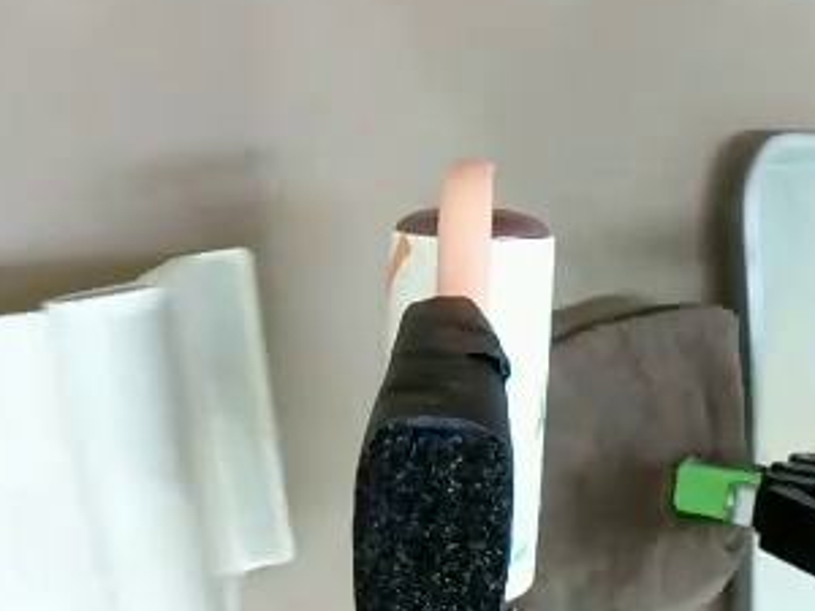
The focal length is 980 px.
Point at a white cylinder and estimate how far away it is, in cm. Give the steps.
Location: (167, 601)
Endpoints: (90, 531), (202, 507)
Size in the image = sqrt((202 - 90)**2 + (531 - 507)**2) = 115 px
Physical size ~ 2.6 cm
Distance from the camera = focal length * physical size / size in the image = 980 * 2.6 / 115 = 22.2 cm
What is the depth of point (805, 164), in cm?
57.4
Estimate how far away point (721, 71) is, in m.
0.502
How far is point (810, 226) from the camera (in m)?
0.593
